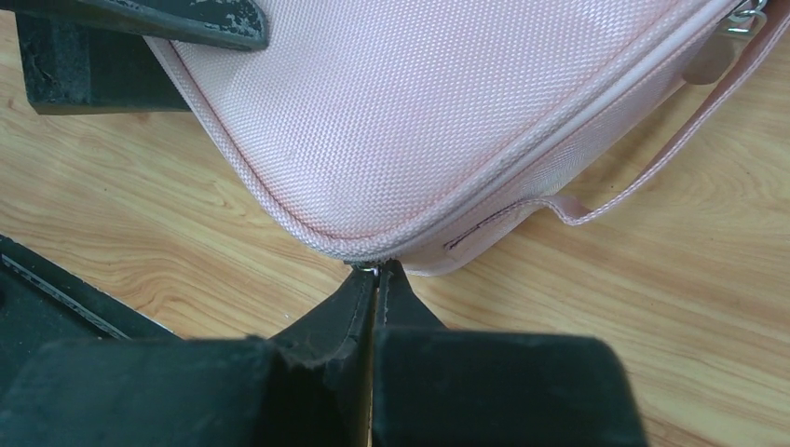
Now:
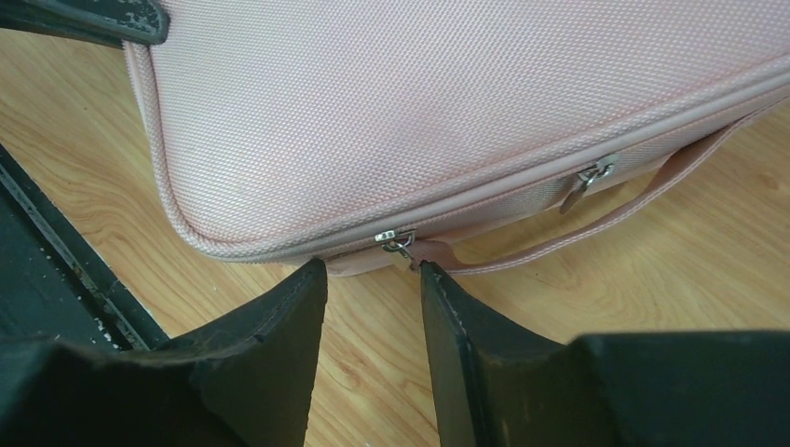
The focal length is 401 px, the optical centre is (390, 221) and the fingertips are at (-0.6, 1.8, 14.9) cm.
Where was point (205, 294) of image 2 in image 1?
[277, 324]
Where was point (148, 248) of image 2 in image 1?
[205, 299]
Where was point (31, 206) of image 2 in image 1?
[76, 304]
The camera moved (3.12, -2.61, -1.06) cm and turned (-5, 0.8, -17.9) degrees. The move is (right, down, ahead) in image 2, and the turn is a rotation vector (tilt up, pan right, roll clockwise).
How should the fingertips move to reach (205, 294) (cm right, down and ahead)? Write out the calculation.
In image 1: (277, 324)
Lens distortion: small
Corrected for the turn = (277, 324) rotated by (5, -0.8, 17.9) degrees = (252, 248)
Shift in x = 252 - 205 = 47 px
Pixels from centre = 252 - 390 = -138 px
Depth = (focal length * move right - pixels from centre * move ahead) / shift = (401 * 3.12 - (-138) * (-1.06)) / 47 = (1251.12 - 146.28) / 47 = 1104.84 / 47 = 23.5 cm
Right of the camera = (x - centre x) * depth / focal length = (205 - 390) * 23.5 / 401 = -10.8 cm
Down from the camera = (y - centre y) * depth / focal length = (294 - 221) * 23.5 / 401 = 4.3 cm
From the fingertips = (right, down, depth) - fingertips = (-10.8, 4.3, 23.5) - (-0.6, 1.8, 14.9) = (-10.2, 2.5, 8.6) cm
Would the fingertips close on that exact spot? no
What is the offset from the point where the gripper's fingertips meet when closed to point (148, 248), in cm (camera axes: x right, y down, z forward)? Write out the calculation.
In image 1: (205, 299)
Lens distortion: small
Corrected for the turn = (205, 299) rotated by (5, -0.8, 17.9) degrees = (190, 203)
Shift in y = 203 - 248 = -45 px
Pixels from centre = 203 - 221 = -18 px
Depth = (focal length * move down - pixels from centre * move ahead) / shift = (401 * (-2.61) - (-18) * (-1.06)) / (-45) = (-1046.61 - 19.08) / (-45) = -1065.69 / (-45) = 23.7 cm
Right of the camera = (x - centre x) * depth / focal length = (148 - 390) * 23.7 / 401 = -14.3 cm
Down from the camera = (y - centre y) * depth / focal length = (248 - 221) * 23.7 / 401 = 1.6 cm
From the fingertips = (right, down, depth) - fingertips = (-14.3, 1.6, 23.7) - (-0.6, 1.8, 14.9) = (-13.7, -0.2, 8.8) cm
Would the fingertips close on that exact spot? no
